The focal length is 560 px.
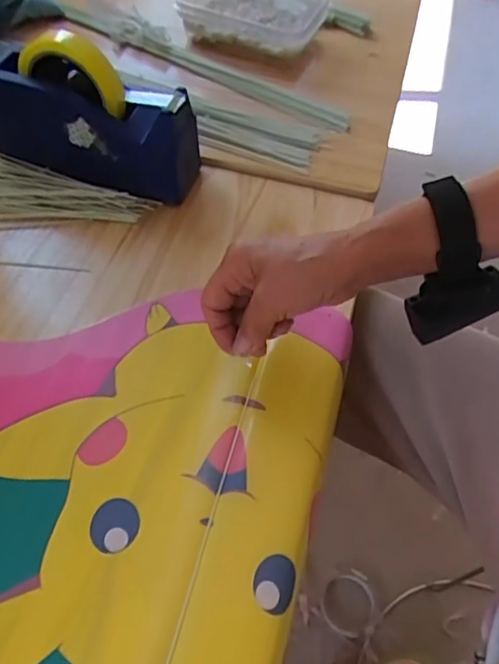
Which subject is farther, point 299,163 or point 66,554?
point 299,163

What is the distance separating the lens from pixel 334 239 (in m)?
0.372

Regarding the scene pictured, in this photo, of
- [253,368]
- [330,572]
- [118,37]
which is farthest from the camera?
[330,572]

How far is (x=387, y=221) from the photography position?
35.8cm

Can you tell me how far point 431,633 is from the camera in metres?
0.825

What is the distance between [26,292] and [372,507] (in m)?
0.608

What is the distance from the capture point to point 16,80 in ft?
1.698

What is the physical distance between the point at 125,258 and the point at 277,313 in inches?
8.41

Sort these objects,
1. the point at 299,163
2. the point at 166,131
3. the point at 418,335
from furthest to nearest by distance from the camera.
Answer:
the point at 299,163
the point at 166,131
the point at 418,335

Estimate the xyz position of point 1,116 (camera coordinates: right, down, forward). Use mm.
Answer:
(-240, -209, 545)

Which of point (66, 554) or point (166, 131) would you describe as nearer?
point (66, 554)

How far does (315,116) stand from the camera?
648mm

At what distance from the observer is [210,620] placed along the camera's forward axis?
13.88 inches

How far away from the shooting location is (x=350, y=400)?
52.9 centimetres

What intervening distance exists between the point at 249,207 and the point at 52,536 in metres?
0.363

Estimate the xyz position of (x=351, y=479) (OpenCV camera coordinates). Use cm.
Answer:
(15.5, 22.4, 84.2)

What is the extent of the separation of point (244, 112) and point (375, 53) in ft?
0.723

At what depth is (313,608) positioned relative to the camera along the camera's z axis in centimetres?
81.9

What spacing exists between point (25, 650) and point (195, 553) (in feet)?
0.390

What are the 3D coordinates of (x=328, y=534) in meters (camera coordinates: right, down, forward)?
(0.122, 0.315, 0.857)

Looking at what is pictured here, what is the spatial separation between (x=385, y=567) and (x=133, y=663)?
0.618 m

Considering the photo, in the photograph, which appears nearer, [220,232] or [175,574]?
[175,574]

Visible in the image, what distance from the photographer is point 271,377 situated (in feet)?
1.475
